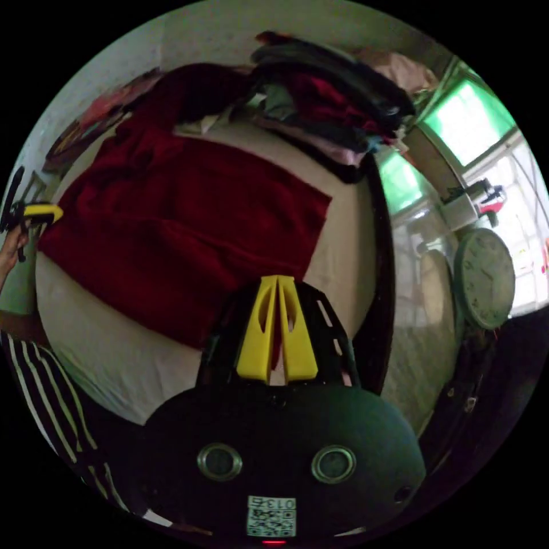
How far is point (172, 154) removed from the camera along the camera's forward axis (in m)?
0.297

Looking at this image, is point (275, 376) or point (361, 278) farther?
point (361, 278)

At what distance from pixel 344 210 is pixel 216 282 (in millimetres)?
363

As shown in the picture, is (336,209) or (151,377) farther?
(336,209)

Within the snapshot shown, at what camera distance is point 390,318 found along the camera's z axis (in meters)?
0.282

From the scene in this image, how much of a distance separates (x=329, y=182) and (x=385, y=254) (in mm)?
253

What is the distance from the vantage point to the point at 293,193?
1.122 feet

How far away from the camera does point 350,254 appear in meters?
0.357

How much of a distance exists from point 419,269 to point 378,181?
0.294 metres

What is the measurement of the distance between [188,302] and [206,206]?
191 millimetres

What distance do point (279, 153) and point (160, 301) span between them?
0.481 m

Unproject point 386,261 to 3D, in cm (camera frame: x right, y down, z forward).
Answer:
(26.6, -4.3, 33.3)

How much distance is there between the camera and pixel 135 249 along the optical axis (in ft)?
0.793

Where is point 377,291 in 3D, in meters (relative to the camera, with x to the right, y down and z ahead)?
(0.246, 0.028, 0.345)

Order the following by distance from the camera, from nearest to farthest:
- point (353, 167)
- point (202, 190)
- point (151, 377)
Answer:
point (151, 377), point (202, 190), point (353, 167)

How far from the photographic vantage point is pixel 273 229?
0.312 meters

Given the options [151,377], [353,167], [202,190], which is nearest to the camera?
[151,377]

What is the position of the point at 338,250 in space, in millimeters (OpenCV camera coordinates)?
(144, -67, 351)

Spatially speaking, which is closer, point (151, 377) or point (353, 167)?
point (151, 377)

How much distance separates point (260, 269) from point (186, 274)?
134 mm

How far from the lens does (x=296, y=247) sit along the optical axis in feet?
1.038

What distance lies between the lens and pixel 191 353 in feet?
0.803

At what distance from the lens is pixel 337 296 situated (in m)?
0.327
